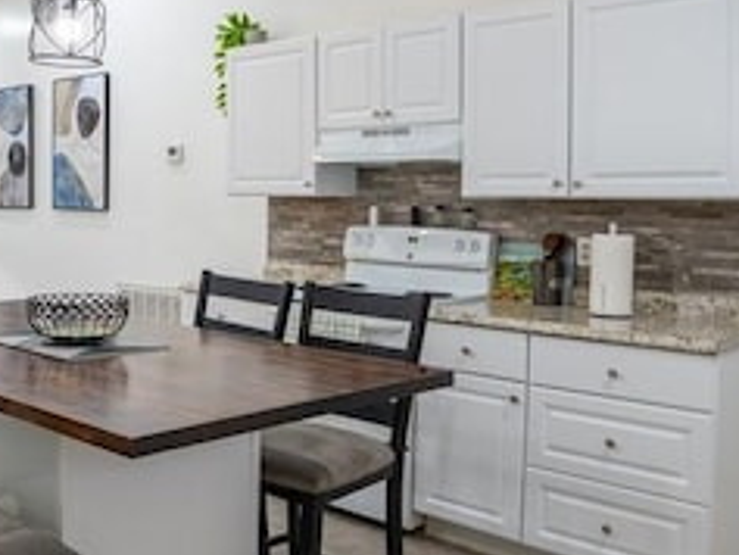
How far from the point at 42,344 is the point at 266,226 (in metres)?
2.46

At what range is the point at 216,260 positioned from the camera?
197 inches

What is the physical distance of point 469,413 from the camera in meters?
3.50

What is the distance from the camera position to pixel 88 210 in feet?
18.6

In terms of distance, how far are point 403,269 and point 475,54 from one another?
3.08 ft

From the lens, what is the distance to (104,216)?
5615 millimetres

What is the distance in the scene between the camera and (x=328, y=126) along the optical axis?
412cm

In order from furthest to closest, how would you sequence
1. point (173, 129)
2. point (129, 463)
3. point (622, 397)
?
point (173, 129), point (622, 397), point (129, 463)

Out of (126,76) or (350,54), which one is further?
(126,76)

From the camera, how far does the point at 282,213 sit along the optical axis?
15.4 ft

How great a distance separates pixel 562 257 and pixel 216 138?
1.98 m

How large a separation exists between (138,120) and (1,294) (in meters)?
1.99

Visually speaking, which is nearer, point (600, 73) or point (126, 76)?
point (600, 73)

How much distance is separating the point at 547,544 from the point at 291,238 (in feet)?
6.34

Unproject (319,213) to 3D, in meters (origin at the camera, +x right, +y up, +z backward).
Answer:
(-0.26, 0.31, -4.57)

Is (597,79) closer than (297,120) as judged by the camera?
Yes

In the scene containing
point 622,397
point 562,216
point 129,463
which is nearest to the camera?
point 129,463

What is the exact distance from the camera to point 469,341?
3.49m

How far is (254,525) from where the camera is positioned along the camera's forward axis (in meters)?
2.36

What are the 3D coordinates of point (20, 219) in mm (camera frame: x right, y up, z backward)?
(-2448, 401, -6231)

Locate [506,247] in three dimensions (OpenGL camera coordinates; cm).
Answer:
(51, 13, -402)

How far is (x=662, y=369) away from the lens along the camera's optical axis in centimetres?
315

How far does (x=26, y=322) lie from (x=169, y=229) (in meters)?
2.51
